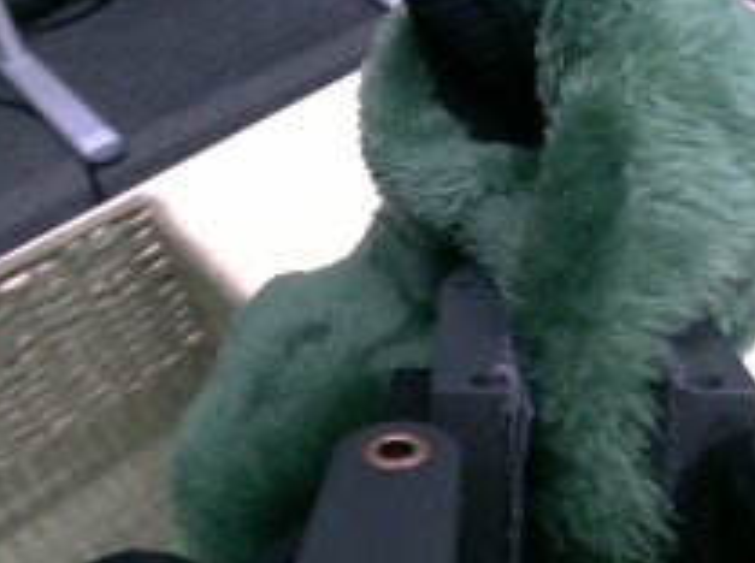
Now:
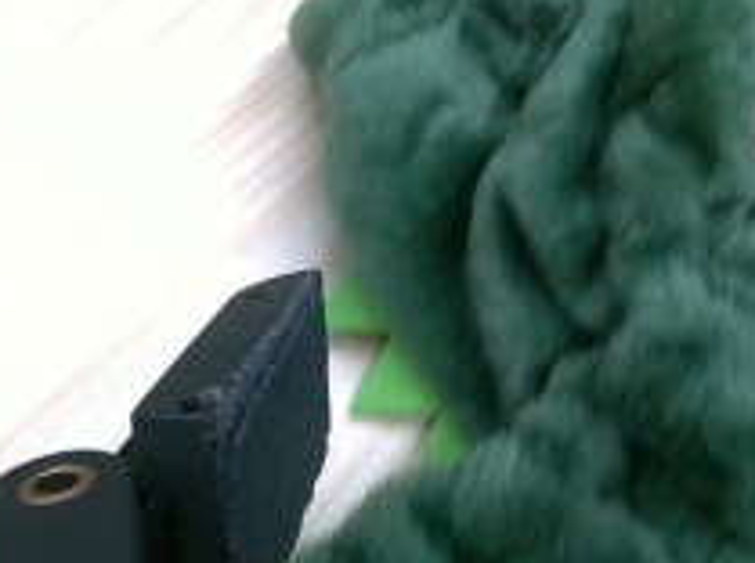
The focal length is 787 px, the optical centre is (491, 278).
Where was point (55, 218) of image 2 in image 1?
hidden
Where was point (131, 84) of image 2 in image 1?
hidden
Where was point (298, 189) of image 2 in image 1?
hidden
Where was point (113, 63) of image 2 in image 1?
hidden
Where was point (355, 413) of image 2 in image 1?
hidden
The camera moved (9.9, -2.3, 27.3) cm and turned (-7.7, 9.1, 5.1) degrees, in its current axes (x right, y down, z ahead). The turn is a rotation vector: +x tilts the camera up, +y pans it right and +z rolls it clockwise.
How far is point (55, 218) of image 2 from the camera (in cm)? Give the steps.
Match in image 1: hidden, so can't triangulate
Depth ≈ 18.4 cm
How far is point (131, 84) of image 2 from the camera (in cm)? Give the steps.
Match in image 1: hidden, so can't triangulate
Depth ≈ 20.8 cm
